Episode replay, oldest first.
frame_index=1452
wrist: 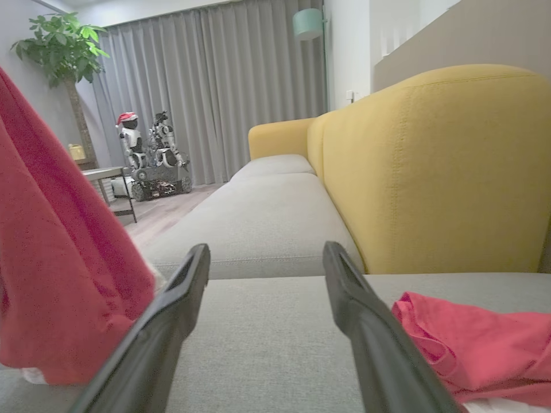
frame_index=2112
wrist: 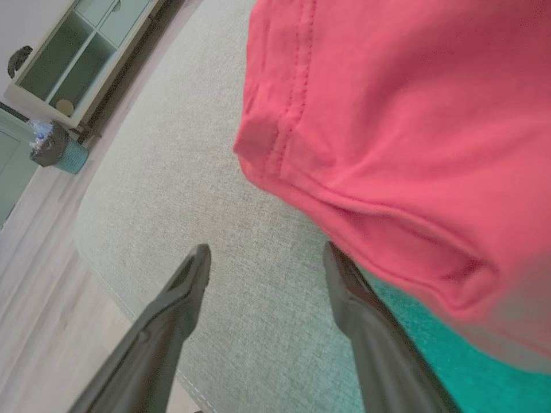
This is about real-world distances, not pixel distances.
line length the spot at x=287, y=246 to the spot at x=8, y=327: 2.00 meters
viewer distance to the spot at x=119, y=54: 1.79 meters
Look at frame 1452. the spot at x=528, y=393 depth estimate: 0.19 meters
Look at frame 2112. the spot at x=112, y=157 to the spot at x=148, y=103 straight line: 0.08 meters
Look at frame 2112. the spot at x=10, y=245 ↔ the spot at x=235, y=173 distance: 2.66 meters
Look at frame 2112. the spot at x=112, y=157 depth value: 0.36 meters
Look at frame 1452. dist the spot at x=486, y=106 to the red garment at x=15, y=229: 0.63 meters
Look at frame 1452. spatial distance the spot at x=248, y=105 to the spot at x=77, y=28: 1.92 meters
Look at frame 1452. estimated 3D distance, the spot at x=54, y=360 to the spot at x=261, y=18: 3.98 meters
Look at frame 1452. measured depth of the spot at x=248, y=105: 3.67 meters
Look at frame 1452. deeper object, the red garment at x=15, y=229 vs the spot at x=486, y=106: the spot at x=486, y=106
